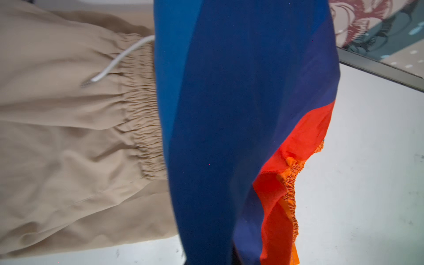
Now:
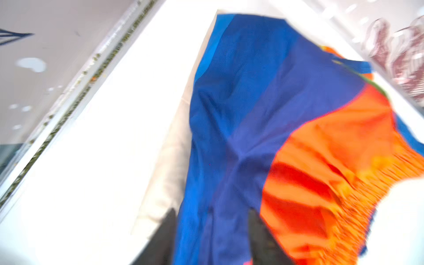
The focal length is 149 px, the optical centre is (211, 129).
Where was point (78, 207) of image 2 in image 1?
out of view
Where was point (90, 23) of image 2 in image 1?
out of view
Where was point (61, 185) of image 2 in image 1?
out of view
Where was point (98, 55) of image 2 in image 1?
out of view
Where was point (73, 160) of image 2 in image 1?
out of view
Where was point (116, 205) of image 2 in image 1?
out of view
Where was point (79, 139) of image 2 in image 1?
out of view
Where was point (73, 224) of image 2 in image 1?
out of view
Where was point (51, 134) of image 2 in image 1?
out of view
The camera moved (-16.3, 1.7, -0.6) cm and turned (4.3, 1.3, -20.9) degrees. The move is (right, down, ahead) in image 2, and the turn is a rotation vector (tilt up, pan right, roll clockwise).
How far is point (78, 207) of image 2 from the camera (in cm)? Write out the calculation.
Match in image 1: out of view, so can't triangulate
Depth by eye ~ 20.0 cm
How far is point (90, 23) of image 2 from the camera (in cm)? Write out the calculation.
Match in image 1: out of view, so can't triangulate
Depth by eye ~ 21.5 cm
